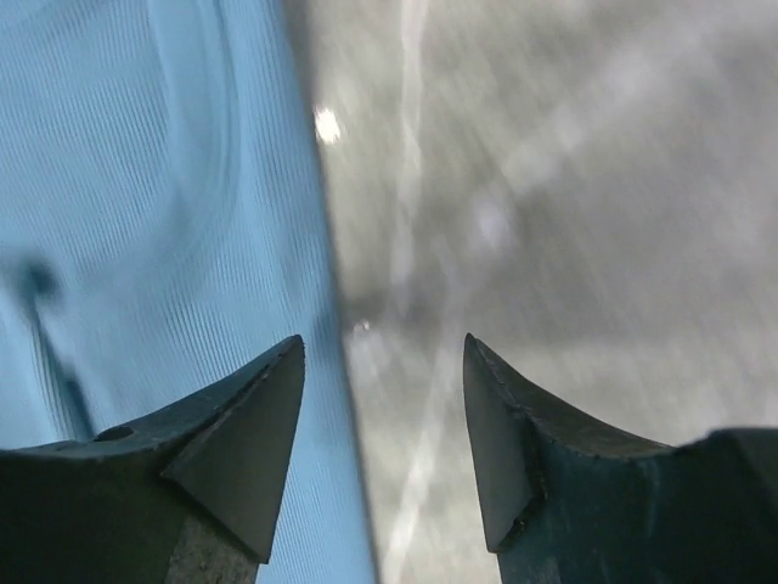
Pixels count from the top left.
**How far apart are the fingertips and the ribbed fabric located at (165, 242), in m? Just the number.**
0.083

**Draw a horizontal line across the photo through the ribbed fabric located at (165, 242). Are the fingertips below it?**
yes

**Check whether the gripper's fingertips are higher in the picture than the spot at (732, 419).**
yes

